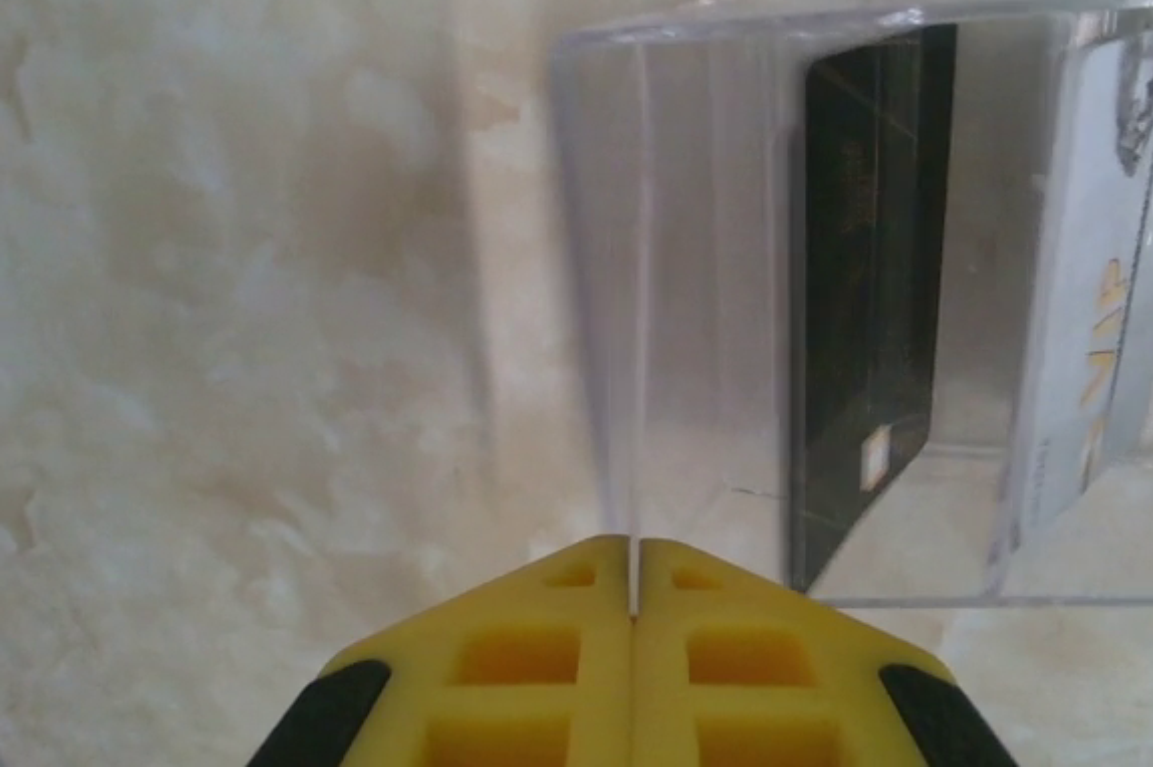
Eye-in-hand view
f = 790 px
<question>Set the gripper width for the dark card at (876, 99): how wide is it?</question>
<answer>32 mm</answer>
